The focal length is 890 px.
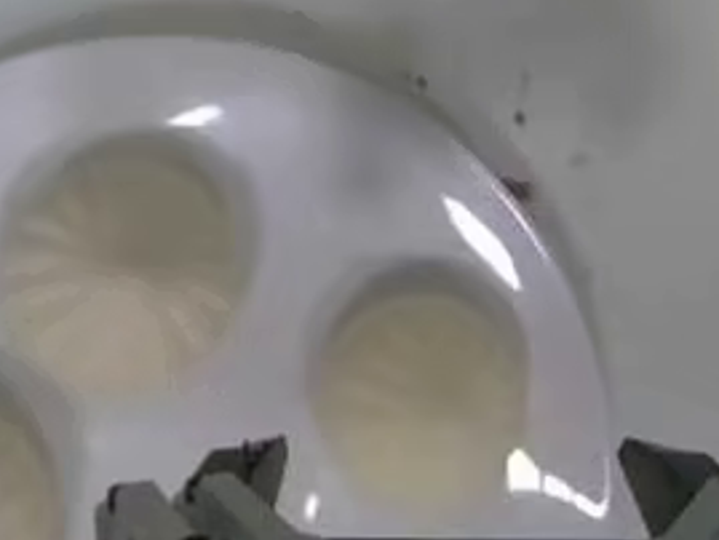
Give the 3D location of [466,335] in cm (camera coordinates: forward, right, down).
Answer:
(34.2, 4.2, 2.5)

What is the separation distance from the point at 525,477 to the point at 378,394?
0.068m

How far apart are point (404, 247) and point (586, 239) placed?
83 mm

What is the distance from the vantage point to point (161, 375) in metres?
0.321

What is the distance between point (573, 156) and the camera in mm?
366

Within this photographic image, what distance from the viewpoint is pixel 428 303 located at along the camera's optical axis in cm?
34.0

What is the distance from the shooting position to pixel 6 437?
1.011ft

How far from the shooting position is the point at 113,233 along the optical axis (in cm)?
31.5

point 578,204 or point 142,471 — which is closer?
point 142,471

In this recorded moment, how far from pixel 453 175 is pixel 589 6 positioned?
106 millimetres

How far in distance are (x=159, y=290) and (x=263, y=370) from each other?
0.048 meters

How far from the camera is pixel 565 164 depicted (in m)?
0.365

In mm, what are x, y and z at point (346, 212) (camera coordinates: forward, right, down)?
(333, -4, -22)

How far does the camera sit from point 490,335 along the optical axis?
1.125 feet

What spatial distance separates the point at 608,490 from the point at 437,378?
0.276 ft

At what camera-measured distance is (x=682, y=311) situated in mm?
374

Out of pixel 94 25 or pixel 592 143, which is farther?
pixel 592 143

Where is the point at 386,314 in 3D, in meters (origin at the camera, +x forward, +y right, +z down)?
(0.338, 0.011, 0.017)

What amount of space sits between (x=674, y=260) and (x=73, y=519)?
25.9 centimetres

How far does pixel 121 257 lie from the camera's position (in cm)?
31.7

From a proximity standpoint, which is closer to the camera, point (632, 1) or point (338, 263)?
point (338, 263)
